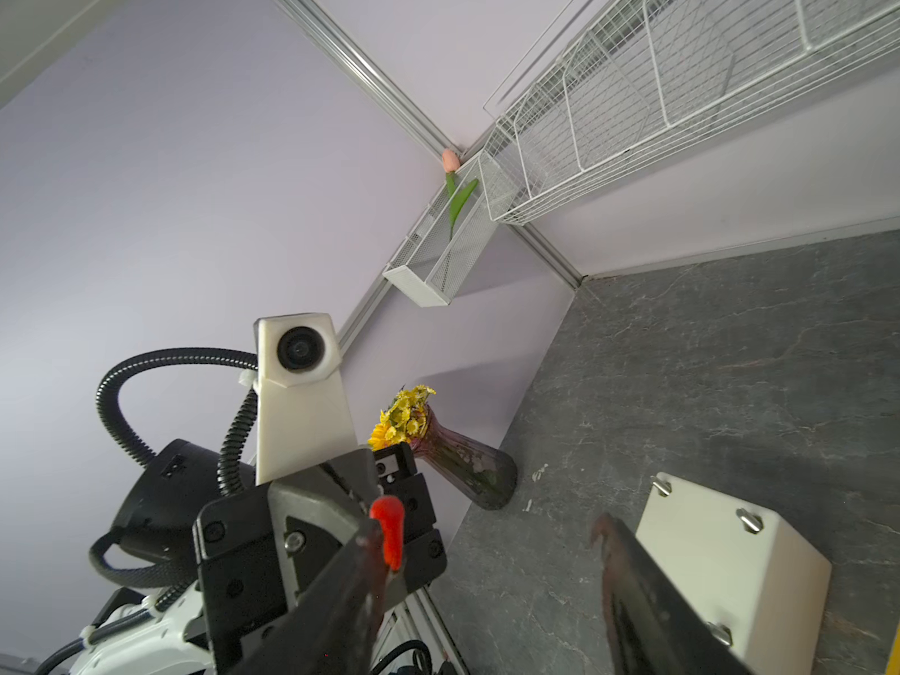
**Question:** What's the forward offset of the white box at <724, 561> from the fingertips along the tool axis?
**Answer:** approx. 5.2 in

**Question:** Which side of the fingers is the white box at <724, 561> on, and how far over?
**Answer:** 7.3 in to the right

**Question:** For alignment with the white box at <724, 561>, how much vertical motion in the tool frame does the gripper need?
**Answer:** 7.9 in down

